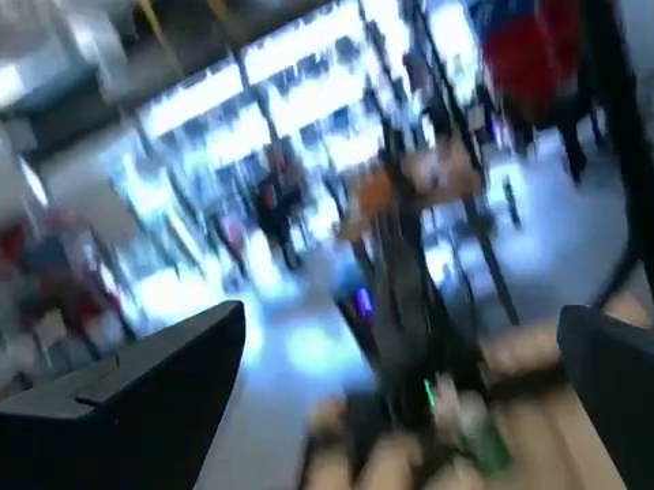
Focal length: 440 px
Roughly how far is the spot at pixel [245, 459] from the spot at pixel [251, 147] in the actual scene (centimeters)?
272.0 centimeters
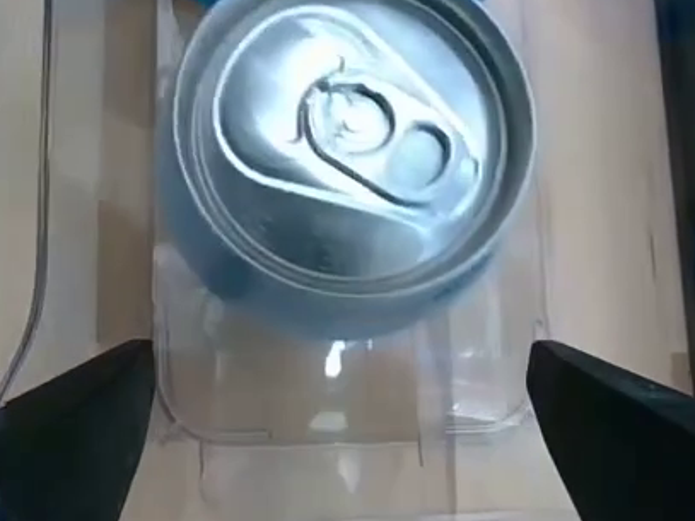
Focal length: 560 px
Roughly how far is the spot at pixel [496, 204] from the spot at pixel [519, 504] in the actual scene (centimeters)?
15.8 centimeters
